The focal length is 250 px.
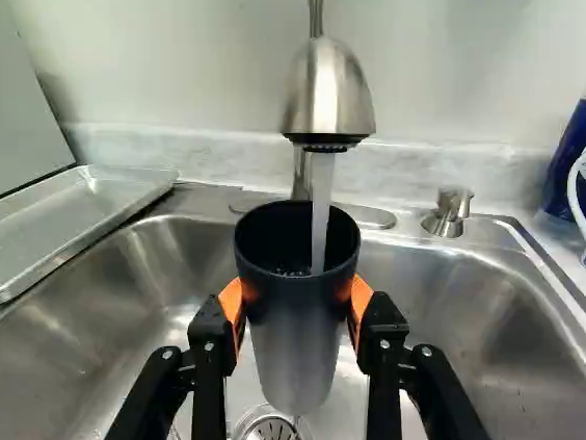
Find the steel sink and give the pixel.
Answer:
[472, 324]

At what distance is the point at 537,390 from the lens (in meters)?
0.225

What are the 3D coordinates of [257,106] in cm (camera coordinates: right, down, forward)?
(-6.1, -19.1, 43.7)

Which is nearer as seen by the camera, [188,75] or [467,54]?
[467,54]

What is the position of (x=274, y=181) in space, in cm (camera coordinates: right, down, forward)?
(-3.4, -7.0, 46.6)

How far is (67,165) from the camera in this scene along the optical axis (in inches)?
19.14

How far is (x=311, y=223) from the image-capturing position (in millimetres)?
167

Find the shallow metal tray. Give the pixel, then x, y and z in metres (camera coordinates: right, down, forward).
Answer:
(51, 230), at (-0.357, 0.016, 0.363)

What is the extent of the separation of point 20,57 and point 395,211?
647 mm

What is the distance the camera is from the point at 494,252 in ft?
1.001

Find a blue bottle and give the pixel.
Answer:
(576, 151)

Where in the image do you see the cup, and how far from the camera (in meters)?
(294,355), 0.137 meters

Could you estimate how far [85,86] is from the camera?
1.598 feet

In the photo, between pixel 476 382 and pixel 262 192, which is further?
pixel 262 192

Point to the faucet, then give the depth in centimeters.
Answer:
(326, 95), 12.4 centimeters

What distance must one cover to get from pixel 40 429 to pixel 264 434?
0.267 meters

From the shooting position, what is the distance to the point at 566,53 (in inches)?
12.44

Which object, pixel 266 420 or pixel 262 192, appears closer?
pixel 266 420

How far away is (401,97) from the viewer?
385 millimetres

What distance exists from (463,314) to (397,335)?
279mm

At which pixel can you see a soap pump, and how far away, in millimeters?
(450, 211), 328 millimeters

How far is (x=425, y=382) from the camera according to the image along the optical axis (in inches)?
4.11

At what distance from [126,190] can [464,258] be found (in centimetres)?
55.7
